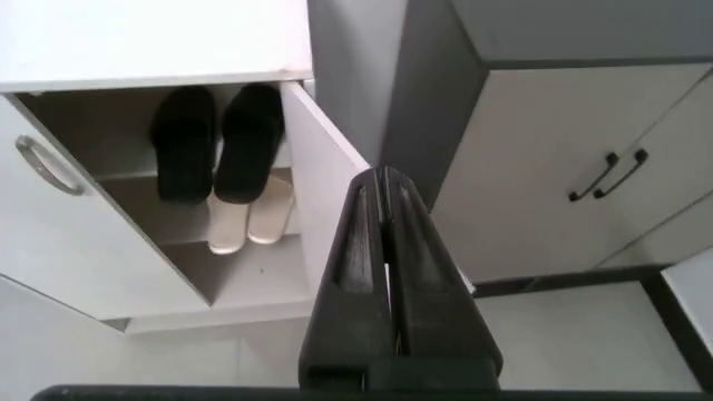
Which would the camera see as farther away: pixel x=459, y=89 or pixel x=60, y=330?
pixel x=60, y=330
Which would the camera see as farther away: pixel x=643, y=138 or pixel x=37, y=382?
pixel x=37, y=382
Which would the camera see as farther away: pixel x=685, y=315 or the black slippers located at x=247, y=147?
pixel x=685, y=315
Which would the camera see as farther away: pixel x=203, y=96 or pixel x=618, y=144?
pixel x=203, y=96
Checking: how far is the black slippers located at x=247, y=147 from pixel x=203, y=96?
13.4 cm
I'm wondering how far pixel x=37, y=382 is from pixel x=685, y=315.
182.5 cm
